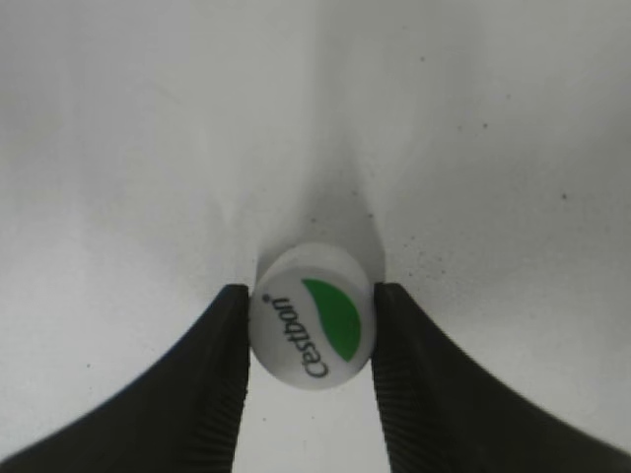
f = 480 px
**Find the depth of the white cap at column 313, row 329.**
10.9 cm.

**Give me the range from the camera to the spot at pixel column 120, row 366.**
13.5 cm.

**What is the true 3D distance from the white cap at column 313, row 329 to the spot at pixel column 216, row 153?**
4.7 cm.

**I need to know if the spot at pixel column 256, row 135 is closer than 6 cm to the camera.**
No.

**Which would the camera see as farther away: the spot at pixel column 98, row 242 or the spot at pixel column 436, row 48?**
The spot at pixel column 98, row 242.

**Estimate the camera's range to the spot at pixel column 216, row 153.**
11.6 cm.

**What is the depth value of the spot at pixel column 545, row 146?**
10.9 cm.

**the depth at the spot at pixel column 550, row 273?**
11.7 cm.

